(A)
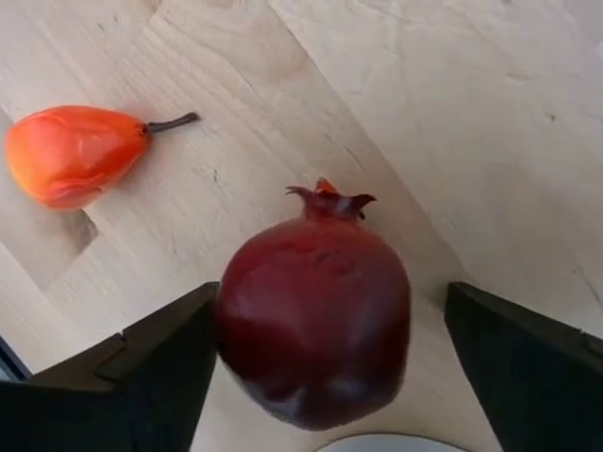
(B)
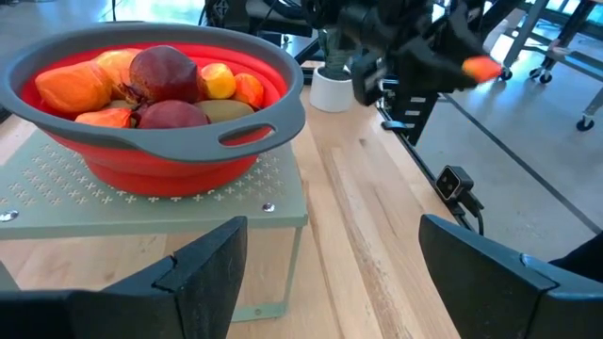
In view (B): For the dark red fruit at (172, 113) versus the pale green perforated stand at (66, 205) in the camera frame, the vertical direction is up.
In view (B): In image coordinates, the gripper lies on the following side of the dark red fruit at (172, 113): right.
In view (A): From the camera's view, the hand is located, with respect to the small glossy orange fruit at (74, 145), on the right.
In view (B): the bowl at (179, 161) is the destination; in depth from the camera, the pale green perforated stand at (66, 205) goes closer
